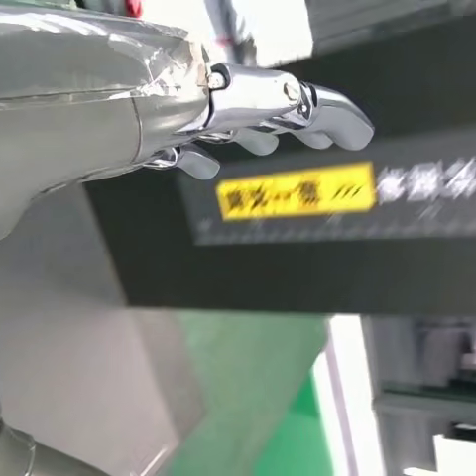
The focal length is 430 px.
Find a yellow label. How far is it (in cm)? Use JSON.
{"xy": [297, 191], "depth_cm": 23.7}
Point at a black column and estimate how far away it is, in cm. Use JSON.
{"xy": [459, 197], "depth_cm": 20.0}
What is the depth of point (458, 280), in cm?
21.4
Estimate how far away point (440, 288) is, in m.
0.220
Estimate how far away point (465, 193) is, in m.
0.198
